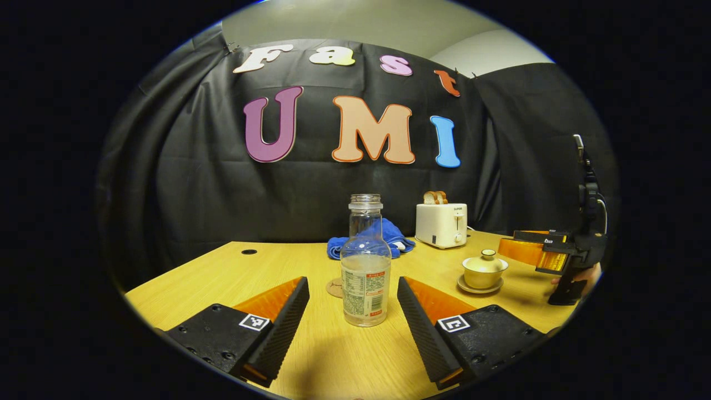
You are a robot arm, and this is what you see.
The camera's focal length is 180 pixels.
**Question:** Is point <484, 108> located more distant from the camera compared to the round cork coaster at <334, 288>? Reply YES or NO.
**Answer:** YES

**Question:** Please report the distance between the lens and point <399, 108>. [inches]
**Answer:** Close to 24.3in.

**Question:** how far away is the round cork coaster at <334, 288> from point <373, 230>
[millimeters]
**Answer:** Estimated: 185mm.

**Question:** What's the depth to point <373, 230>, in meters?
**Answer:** I'd estimate 0.183m.

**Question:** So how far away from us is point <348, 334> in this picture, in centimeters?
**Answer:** Depth: 16.0cm.

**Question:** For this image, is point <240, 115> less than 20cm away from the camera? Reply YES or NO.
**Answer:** NO

